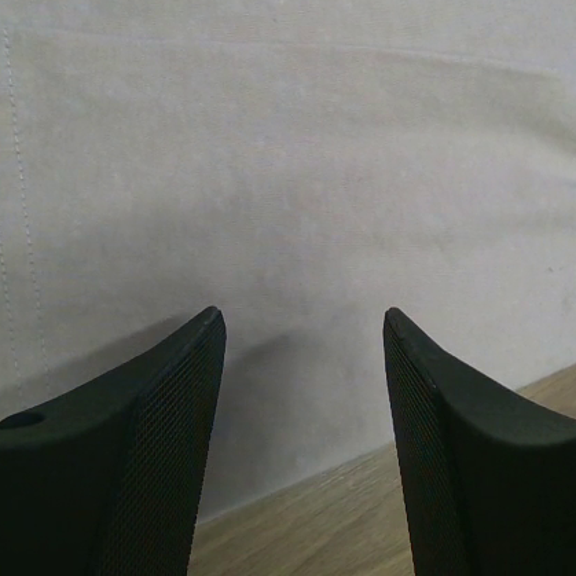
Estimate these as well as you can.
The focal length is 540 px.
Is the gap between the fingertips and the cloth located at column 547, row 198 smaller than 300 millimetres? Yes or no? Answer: Yes
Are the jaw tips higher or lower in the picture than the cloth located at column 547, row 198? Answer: Lower
